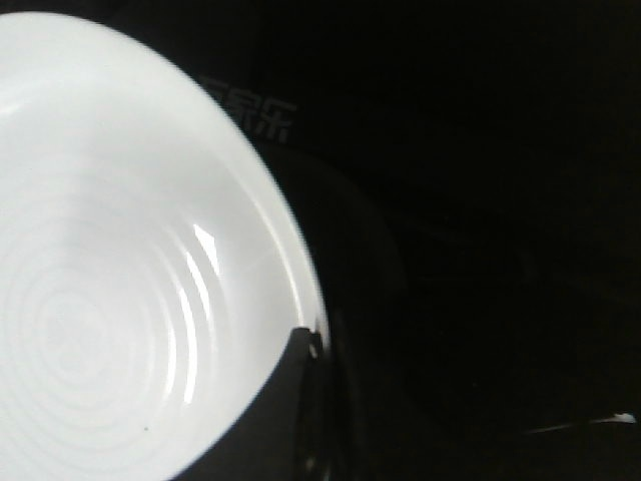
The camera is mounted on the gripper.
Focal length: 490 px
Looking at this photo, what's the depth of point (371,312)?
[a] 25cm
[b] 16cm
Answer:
b
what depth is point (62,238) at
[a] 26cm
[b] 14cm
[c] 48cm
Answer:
b
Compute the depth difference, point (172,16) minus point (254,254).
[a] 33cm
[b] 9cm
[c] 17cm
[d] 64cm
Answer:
b
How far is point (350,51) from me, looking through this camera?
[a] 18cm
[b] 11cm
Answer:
a
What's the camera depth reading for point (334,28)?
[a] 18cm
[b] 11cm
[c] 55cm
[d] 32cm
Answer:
a
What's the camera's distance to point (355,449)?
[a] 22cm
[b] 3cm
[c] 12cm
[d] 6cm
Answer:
d
